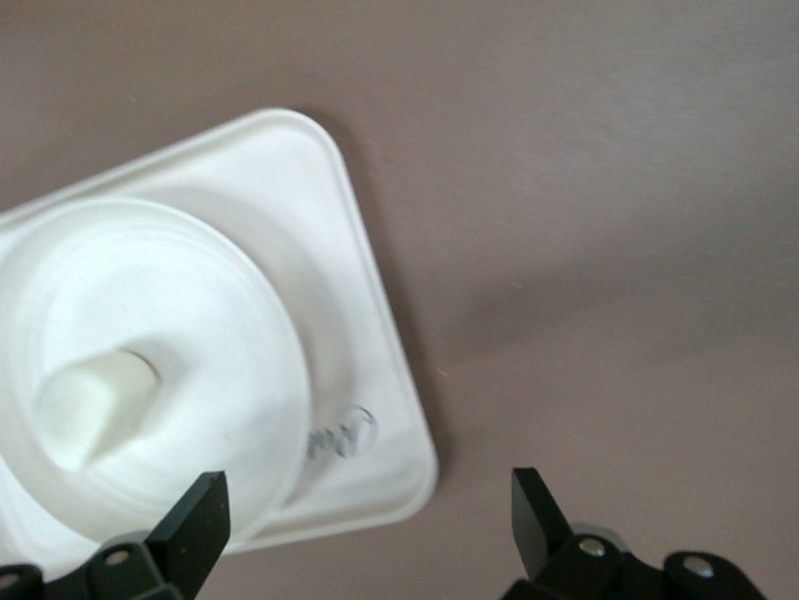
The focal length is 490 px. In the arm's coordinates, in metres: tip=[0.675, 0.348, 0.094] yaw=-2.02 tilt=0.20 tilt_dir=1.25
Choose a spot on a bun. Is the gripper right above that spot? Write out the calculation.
Bun: at (94, 400)
Going straight down, the gripper lands at: (413, 394)
Error right in the image ≈ -0.161 m
Error up in the image ≈ -0.001 m
Image right, in the arm's axes = (cos(yaw), sin(yaw)) = (cos(-2.02), sin(-2.02)) = (-0.434, -0.901)
Image up, in the arm's axes = (-sin(yaw), cos(yaw)) = (0.901, -0.434)
Move = error right × image right + error up × image up = -0.161 × (-0.434, -0.901) + (-0.001) × (0.901, -0.434) = (0.069, 0.145) m
New position = tip + move = (0.675, 0.348) + (0.069, 0.145) = (0.744, 0.493) m
Distance to move = √(0.069² + 0.145²) = 0.161 m
Lined up (within 0.02 m)? 0.161 ≥ 0.02, so no
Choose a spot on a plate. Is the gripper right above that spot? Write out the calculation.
Plate: at (214, 313)
Going straight down, the gripper lands at: (413, 394)
Error right in the image ≈ -0.108 m
Error up in the image ≈ 0.040 m
Image right, in the arm's axes = (cos(yaw), sin(yaw)) = (cos(-2.02), sin(-2.02)) = (-0.434, -0.901)
Image up, in the arm's axes = (-sin(yaw), cos(yaw)) = (0.901, -0.434)
Move = error right × image right + error up × image up = -0.108 × (-0.434, -0.901) + 0.040 × (0.901, -0.434) = (0.083, 0.080) m
New position = tip + move = (0.675, 0.348) + (0.083, 0.080) = (0.758, 0.428) m
Distance to move = √(0.083² + 0.080²) = 0.115 m
Lined up (within 0.02 m)? 0.115 ≥ 0.02, so no
